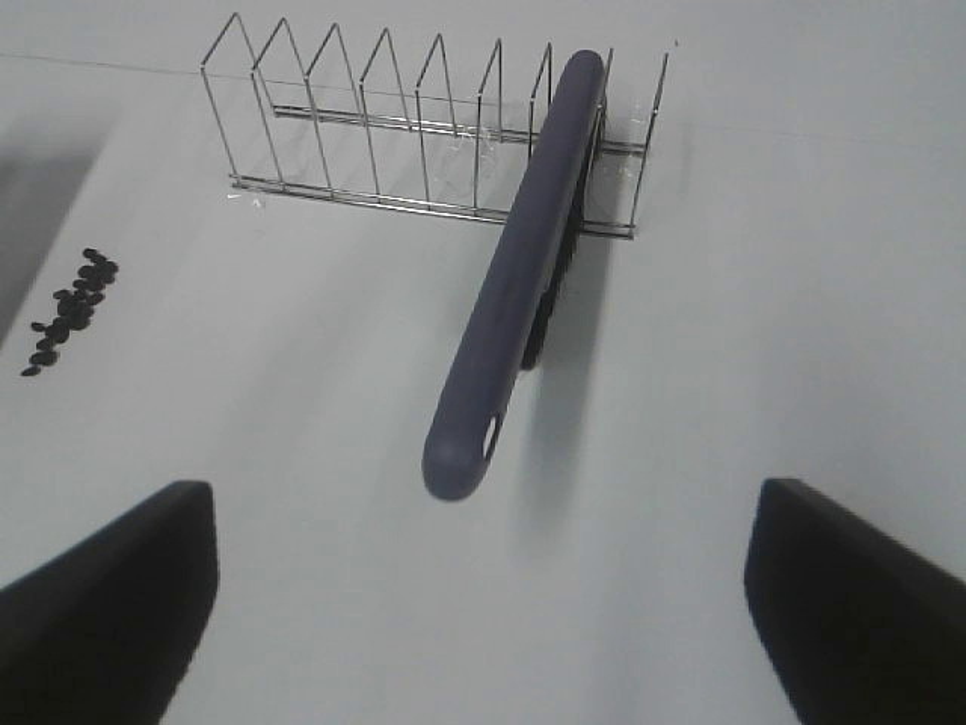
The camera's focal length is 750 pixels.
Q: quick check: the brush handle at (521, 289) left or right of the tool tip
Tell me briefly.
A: The brush handle at (521, 289)? right.
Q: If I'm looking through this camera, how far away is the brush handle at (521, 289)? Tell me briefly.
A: Roughly 36.9 centimetres from the viewpoint.
